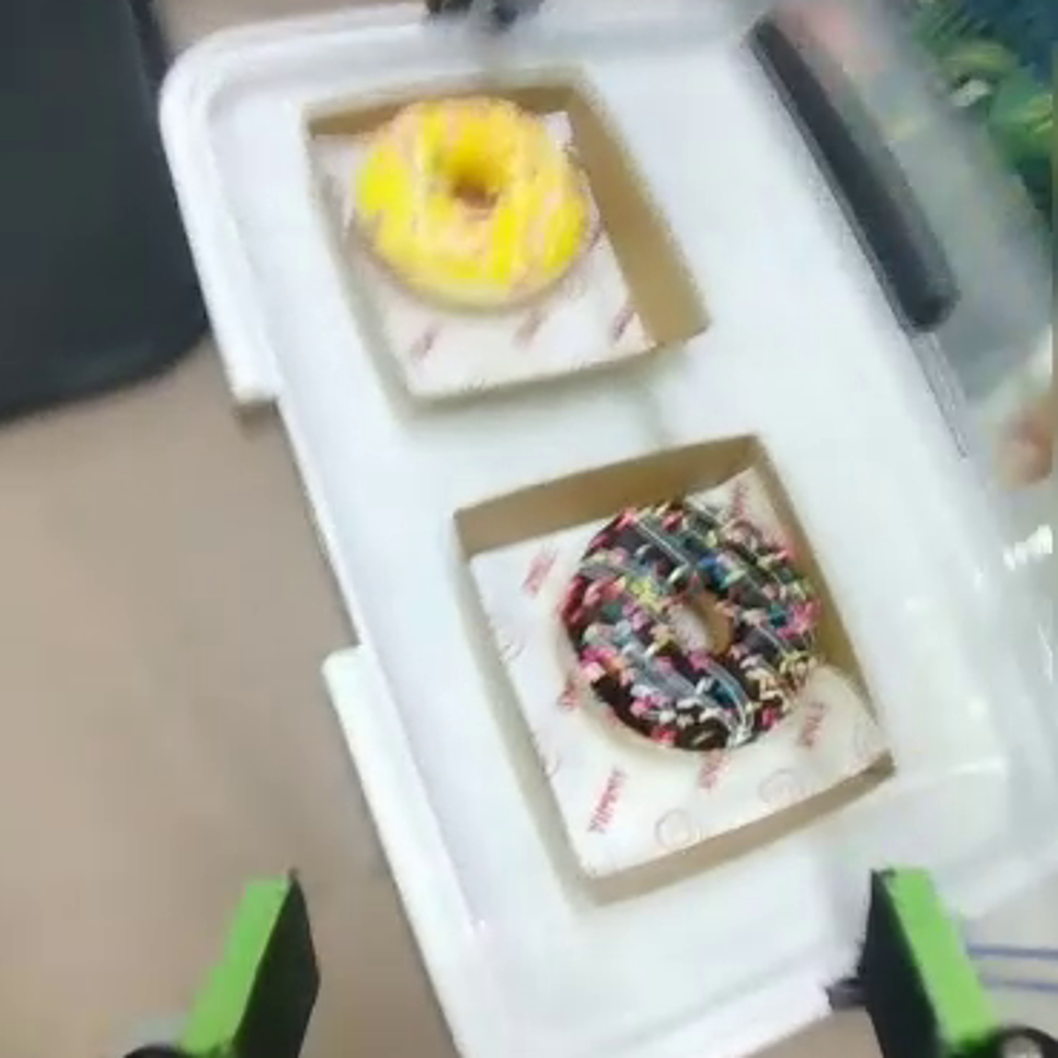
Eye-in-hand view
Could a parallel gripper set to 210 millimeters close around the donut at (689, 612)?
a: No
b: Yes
b

